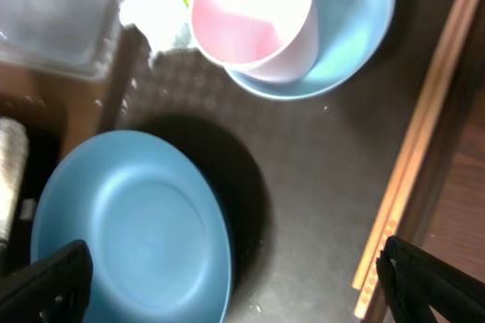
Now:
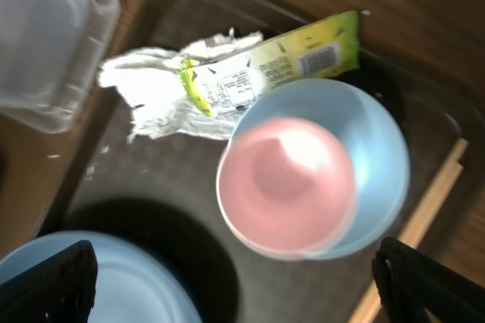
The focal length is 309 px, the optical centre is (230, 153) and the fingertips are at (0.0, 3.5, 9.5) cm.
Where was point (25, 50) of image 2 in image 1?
[72, 18]
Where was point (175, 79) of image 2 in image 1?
out of view
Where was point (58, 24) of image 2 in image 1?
out of view
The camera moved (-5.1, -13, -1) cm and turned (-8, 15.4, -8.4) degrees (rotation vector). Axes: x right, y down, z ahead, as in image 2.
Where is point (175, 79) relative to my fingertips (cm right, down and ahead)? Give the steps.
Match in image 1: out of view, so can't triangulate
Depth: about 23.6 cm
Right of the camera = (x - centre x) * depth / focal length = (175 - 230) * 23.6 / 309 = -4.2 cm
Down from the camera = (y - centre y) * depth / focal length = (79 - 153) * 23.6 / 309 = -5.7 cm
Offset = (right, down, depth) - fingertips = (-4.2, -5.7, 23.6) - (0.0, 3.5, 9.5) = (-4.2, -9.2, 14.1) cm
Would closing now pinch that exact spot? no
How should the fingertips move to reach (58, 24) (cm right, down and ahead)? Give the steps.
Match in image 1: out of view, so can't triangulate
Depth: about 26.2 cm
Right of the camera: about -14.8 cm
Down from the camera: about -11.2 cm
Offset = (right, down, depth) - fingertips = (-14.8, -11.2, 26.2) - (0.0, 3.5, 9.5) = (-14.8, -14.7, 16.7) cm
Would closing now pinch that exact spot? no
